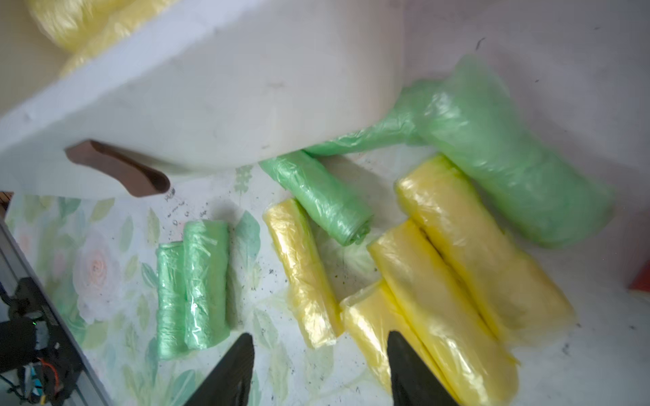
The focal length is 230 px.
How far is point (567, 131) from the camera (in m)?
0.146
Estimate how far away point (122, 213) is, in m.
0.311
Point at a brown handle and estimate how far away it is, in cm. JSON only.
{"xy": [143, 181], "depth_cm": 11.4}
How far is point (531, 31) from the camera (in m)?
0.158
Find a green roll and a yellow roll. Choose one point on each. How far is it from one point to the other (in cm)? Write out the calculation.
Green roll: at (339, 212), depth ≈ 15.9 cm
Yellow roll: at (312, 300), depth ≈ 16.2 cm
Gap across the image ≈ 6.2 cm
Depth gap = 16.2 - 15.9 = 0.3 cm
Distance = √(gap across the image² + depth gap²) = √(6.2² + 0.3²) = 6.2 cm
